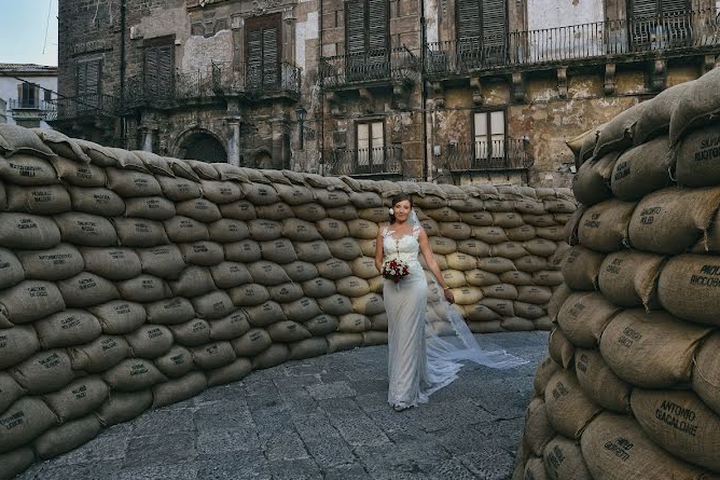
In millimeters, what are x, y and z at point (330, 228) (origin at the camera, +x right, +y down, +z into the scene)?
(-272, -114, 5332)

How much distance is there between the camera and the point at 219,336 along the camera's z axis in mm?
4228

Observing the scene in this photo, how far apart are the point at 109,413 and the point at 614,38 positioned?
465 inches

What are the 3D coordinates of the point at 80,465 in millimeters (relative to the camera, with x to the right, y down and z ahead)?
(-1350, 1086, 2866)

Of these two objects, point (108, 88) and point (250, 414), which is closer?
point (250, 414)

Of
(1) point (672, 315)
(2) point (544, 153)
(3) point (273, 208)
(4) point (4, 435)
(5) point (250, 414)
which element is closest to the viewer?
(1) point (672, 315)

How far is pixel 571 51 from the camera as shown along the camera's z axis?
38.9 feet

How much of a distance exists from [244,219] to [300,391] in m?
1.41

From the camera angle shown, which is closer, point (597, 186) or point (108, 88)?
point (597, 186)

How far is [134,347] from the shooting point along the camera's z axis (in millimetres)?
3559

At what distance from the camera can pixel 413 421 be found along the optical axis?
3.47m

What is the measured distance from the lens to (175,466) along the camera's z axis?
2.84 m

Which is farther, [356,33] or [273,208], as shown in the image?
[356,33]

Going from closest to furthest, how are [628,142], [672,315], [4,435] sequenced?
[672,315]
[628,142]
[4,435]

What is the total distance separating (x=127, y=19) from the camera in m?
16.1

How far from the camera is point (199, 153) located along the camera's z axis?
15354 mm

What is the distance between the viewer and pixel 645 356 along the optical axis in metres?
1.59

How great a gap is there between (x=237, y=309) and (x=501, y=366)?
2214mm

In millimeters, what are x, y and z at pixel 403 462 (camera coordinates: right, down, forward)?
(216, 1081, 2838)

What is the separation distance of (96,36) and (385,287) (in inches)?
627

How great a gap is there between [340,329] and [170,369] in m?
1.93

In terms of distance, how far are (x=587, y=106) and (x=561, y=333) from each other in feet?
35.3

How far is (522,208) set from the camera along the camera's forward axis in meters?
6.55
